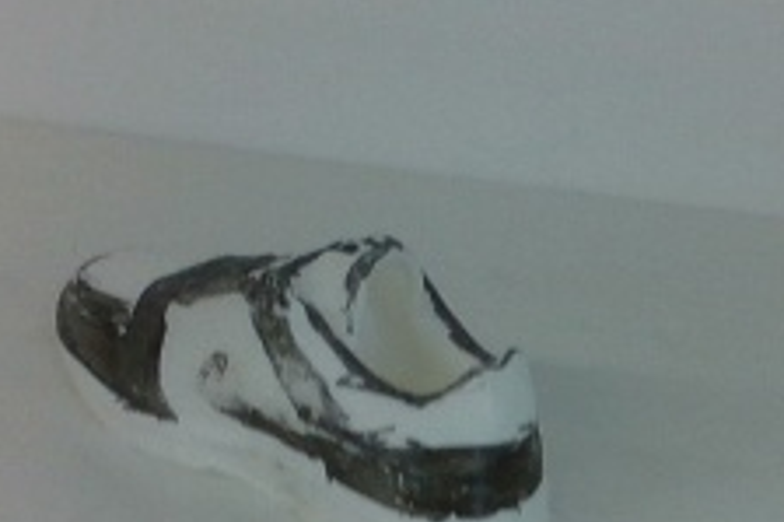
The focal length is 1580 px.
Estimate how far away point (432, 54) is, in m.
0.615
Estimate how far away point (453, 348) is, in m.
0.391
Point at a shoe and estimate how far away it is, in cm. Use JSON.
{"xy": [313, 404], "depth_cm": 38.5}
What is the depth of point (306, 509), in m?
0.409
